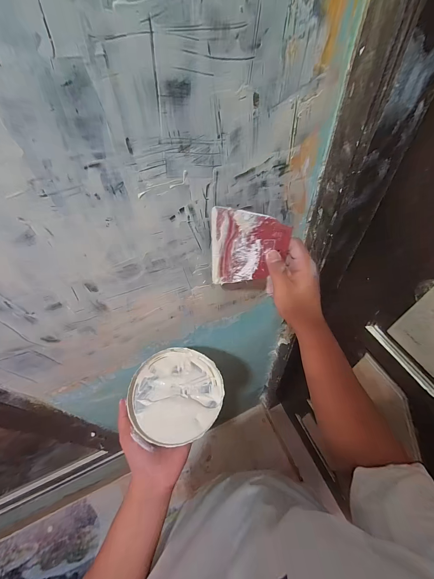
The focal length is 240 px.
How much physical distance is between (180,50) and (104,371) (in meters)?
0.510

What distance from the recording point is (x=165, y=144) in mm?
242

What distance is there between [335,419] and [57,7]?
497 mm

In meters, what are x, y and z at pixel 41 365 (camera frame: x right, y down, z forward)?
(-0.298, 0.130, 0.406)

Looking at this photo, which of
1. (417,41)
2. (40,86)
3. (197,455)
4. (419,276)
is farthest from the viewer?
(197,455)

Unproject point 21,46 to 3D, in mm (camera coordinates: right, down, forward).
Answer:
(-134, -166, 163)

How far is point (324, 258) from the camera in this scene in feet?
1.382

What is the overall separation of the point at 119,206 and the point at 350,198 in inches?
11.85

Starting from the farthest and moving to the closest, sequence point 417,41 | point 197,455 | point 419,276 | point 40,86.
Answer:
point 197,455 → point 419,276 → point 417,41 → point 40,86

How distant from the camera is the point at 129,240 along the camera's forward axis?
304 mm

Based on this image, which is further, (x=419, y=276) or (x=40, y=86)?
(x=419, y=276)

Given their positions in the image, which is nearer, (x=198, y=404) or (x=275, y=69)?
(x=275, y=69)

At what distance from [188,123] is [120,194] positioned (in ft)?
0.331

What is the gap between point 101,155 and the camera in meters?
0.227

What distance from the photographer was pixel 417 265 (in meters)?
0.363

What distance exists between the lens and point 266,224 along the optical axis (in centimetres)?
30.7

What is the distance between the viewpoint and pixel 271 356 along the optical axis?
82.6 centimetres

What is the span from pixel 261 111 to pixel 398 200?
0.838 feet

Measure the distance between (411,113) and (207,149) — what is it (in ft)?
0.762

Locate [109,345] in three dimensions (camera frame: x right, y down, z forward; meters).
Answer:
(-0.197, 0.103, 0.437)

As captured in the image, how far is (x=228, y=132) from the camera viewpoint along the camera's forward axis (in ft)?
0.846

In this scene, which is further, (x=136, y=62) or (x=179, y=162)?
(x=179, y=162)

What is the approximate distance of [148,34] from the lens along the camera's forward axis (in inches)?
7.21
